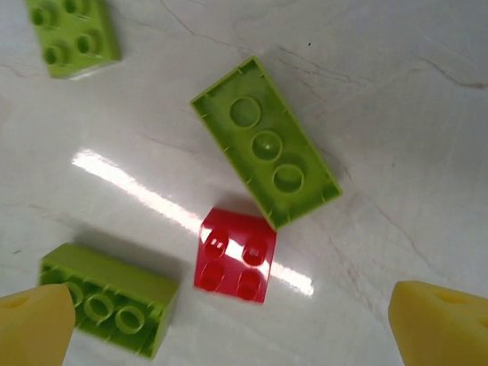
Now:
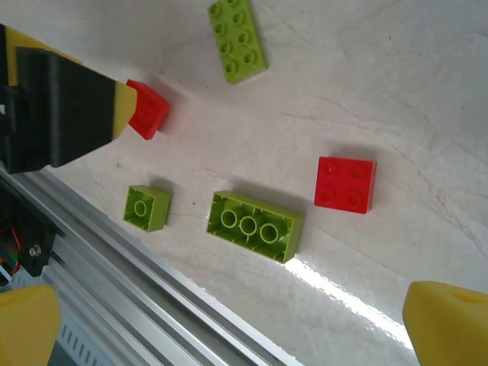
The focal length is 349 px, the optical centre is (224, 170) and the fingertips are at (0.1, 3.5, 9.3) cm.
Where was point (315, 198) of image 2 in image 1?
[196, 277]
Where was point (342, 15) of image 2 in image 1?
out of view
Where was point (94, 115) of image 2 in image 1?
out of view
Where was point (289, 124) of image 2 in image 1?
[155, 154]
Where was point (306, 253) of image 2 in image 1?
[183, 328]
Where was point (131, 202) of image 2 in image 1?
out of view
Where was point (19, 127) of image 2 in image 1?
out of view
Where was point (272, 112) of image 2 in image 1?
[129, 133]
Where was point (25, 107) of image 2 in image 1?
out of view
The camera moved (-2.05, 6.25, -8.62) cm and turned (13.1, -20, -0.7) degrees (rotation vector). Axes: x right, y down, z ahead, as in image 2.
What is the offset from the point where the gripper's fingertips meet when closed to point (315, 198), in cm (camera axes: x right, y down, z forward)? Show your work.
In image 1: (196, 277)
Lens distortion: small
With the camera's turn undone = (196, 277) rotated by (-13.1, 20, 0.7) degrees = (322, 380)
Disparity in y = 380 − 198 = 182 px
Pixels from centre = 380 − 170 = 210 px
Depth = (focal length × move down − pixels from centre × move ahead) / disparity = (349 × 6.25 − 210 × (-8.62)) / 182 = (2181.25 − (-1810.2)) / 182 = 3991.45 / 182 = 21.9 cm
Right of the camera = (x − centre x) × depth / focal length = (315 − 224) × 21.9 / 349 = 5.7 cm
Down from the camera = (y − centre y) × depth / focal length = (198 − 170) × 21.9 / 349 = 1.8 cm
From the fingertips = (right, down, depth) − fingertips = (5.7, 1.8, 21.9) − (0.1, 3.5, 9.3) = (5.6, -1.7, 12.6) cm
Between the fingers? no
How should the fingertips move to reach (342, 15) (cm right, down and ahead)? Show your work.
In image 1: out of view, so can't triangulate
Depth by eye ≈ 22.6 cm
Right of the camera = (x − centre x) × depth / focal length = (342 − 224) × 22.6 / 349 = 7.6 cm
Down from the camera = (y − centre y) × depth / focal length = (15 − 170) × 22.6 / 349 = -10.0 cm
From the fingertips = (right, down, depth) − fingertips = (7.6, -10.0, 22.6) − (0.1, 3.5, 9.3) = (7.5, -13.5, 13.3) cm
Between the fingers? no
